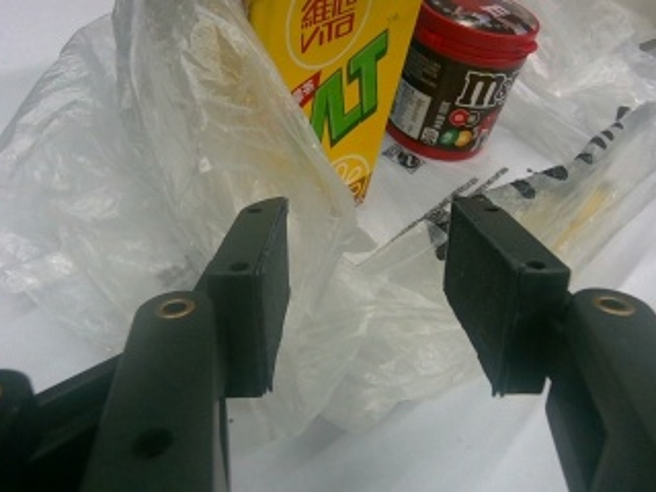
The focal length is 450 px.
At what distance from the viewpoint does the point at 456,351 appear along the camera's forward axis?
0.536 feet

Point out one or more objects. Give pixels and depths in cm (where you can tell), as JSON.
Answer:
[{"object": "yellow drink carton", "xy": [337, 70], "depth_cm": 15.5}, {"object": "bag", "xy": [216, 173]}]

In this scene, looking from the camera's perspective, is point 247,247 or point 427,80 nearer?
point 247,247

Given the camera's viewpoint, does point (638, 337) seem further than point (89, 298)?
No

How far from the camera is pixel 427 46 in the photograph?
216 mm

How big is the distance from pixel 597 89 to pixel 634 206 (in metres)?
0.09

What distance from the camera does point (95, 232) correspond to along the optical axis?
0.555ft

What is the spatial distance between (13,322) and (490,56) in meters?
0.23

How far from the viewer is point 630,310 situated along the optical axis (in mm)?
70

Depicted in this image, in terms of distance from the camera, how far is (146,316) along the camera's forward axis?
0.07 m

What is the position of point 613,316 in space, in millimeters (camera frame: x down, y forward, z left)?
(11, 68, -45)

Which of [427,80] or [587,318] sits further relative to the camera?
[427,80]

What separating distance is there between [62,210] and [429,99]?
0.18 m

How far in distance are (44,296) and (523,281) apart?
0.15m

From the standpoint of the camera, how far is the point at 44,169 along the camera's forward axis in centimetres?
16.5

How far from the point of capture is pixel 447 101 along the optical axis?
0.749 feet

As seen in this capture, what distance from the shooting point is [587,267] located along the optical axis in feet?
0.72

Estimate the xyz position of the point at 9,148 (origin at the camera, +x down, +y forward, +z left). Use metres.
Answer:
(-0.035, 0.161, 0.114)
